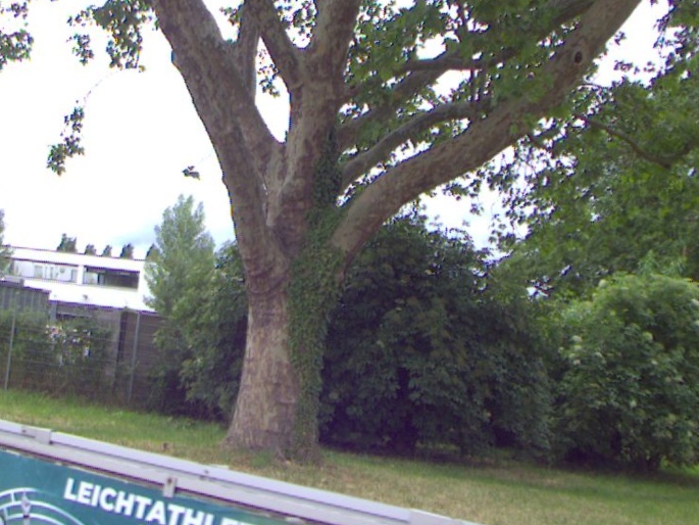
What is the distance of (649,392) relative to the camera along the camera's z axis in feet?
64.7

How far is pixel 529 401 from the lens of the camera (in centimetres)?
1744

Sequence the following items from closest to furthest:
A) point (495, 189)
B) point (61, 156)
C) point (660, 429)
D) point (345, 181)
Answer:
1. point (345, 181)
2. point (61, 156)
3. point (660, 429)
4. point (495, 189)

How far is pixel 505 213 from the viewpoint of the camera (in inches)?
806

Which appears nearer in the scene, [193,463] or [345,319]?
[193,463]

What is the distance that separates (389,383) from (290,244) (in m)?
6.14

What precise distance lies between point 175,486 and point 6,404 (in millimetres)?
9509

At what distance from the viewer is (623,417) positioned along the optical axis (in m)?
19.4

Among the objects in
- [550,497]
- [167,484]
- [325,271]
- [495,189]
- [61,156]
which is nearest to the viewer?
[167,484]

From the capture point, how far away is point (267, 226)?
36.8ft

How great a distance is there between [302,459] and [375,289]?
6.28 m

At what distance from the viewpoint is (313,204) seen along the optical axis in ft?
36.5

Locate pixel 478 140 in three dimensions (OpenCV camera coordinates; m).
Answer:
(1.23, -1.14, 10.44)

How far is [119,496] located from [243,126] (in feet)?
16.9

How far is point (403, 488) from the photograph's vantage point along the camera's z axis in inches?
443

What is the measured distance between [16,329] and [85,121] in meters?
4.75

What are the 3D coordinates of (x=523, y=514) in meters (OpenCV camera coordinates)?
(1.93, 2.73, 11.62)

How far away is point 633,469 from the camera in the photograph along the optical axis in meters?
21.1

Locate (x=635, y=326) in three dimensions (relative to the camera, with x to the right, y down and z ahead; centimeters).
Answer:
(528, 120, 2008)

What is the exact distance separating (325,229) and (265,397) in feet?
6.19

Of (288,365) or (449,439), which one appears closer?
(288,365)

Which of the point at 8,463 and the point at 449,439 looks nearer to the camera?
the point at 8,463

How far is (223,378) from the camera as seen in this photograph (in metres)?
17.5
